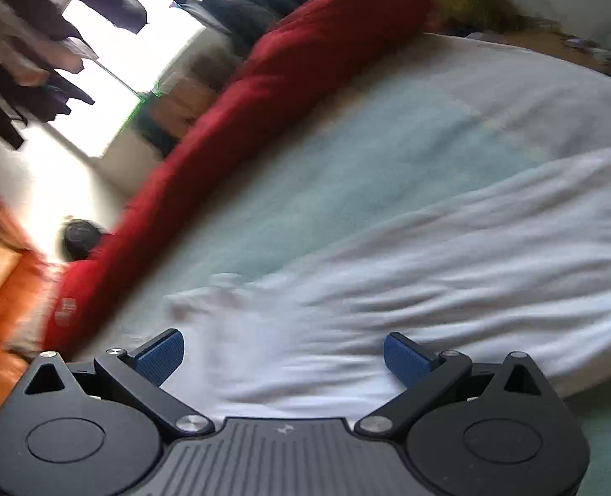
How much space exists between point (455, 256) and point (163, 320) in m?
0.386

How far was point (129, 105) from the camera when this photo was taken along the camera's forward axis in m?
2.018

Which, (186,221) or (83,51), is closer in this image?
(186,221)

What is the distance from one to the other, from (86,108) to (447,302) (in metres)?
2.882

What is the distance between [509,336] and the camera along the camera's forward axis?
110 mm

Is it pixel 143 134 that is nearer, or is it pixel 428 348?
pixel 428 348

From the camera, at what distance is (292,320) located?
0.709 ft

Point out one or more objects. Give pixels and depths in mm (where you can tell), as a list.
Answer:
- window (99, 79)
- white sleeve (422, 267): 167 mm

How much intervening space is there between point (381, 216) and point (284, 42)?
45.0 cm

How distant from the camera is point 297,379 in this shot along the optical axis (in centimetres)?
17.1

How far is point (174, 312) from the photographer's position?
344 mm

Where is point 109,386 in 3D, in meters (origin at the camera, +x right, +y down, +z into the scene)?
(-0.052, 0.037, 0.066)

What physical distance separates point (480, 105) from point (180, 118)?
1671 mm

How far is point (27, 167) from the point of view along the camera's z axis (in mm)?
1649

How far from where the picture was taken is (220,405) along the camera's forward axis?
19.6cm

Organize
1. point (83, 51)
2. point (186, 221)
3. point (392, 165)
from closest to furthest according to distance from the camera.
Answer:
point (392, 165)
point (186, 221)
point (83, 51)

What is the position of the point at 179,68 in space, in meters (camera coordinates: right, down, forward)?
(-0.876, -1.306, 1.846)

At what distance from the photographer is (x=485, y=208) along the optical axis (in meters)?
0.160
